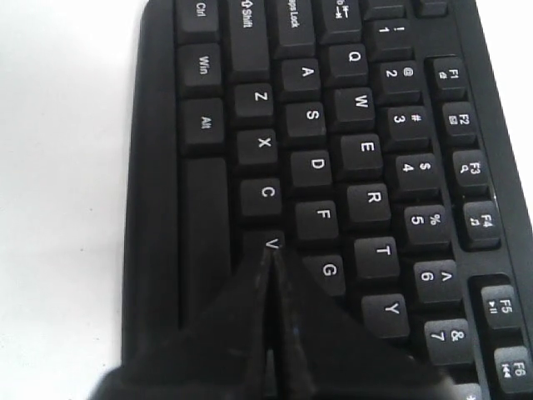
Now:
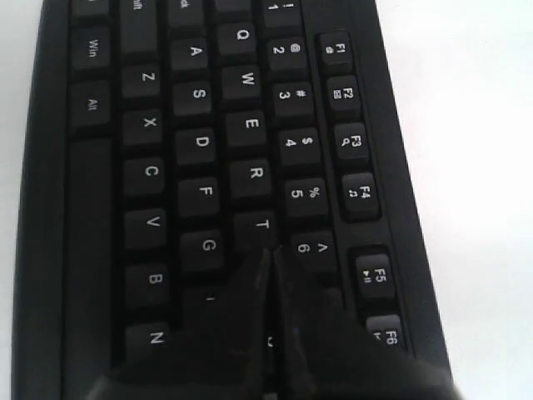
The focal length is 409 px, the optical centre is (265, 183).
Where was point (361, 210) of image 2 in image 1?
[483, 239]
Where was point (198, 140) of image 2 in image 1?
[313, 162]
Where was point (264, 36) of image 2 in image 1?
[373, 59]
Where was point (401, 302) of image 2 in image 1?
[524, 333]
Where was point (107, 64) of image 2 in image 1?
[218, 82]
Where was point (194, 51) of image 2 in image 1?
[306, 71]
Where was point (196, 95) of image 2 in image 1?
[309, 116]
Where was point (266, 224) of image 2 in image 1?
[386, 250]
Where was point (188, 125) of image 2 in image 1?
[302, 146]
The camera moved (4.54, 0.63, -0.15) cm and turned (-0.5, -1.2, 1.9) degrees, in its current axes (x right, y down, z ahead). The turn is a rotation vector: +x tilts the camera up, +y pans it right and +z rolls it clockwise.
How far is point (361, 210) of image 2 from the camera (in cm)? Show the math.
Same point in image 1: (483, 239)
Lens distortion: small
Corrected for the turn = (483, 239) rotated by (0.5, 1.2, -1.9) degrees = (496, 229)
Shift in x = 496 - 361 = 135 px
Pixels from centre = 496 - 265 = 231 px
Depth = (focal length * move right - pixels from centre * move ahead) / shift = (409 * 4.54 - 231 * (-0.15)) / 135 = (1856.86 - (-34.65)) / 135 = 1891.51 / 135 = 14.0 cm
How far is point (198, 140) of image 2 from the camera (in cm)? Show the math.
Same point in image 1: (313, 162)
Lens distortion: small
Corrected for the turn = (313, 162) rotated by (0.5, 1.2, -1.9) degrees = (321, 157)
Shift in x = 321 - 198 = 123 px
Pixels from centre = 321 - 265 = 56 px
Depth = (focal length * move right - pixels from centre * move ahead) / shift = (409 * 4.54 - 56 * (-0.15)) / 123 = (1856.86 - (-8.4)) / 123 = 1865.26 / 123 = 15.2 cm
